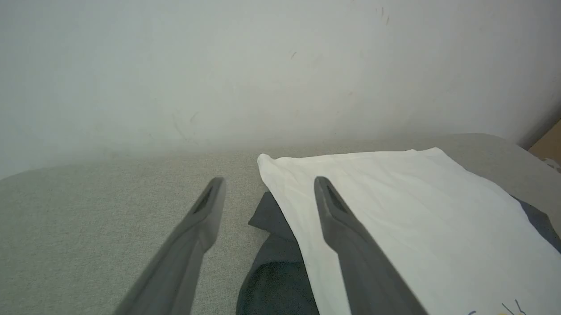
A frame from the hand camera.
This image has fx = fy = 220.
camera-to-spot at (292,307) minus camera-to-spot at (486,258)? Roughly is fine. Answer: -57 mm, approximately.
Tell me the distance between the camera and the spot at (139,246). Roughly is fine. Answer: 240 mm from the camera.
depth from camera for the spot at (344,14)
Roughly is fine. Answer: Roughly 396 mm from the viewpoint.
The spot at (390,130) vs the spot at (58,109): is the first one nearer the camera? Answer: no
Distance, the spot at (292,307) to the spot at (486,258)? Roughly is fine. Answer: roughly 242 mm
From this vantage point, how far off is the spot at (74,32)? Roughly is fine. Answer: 322 mm from the camera.
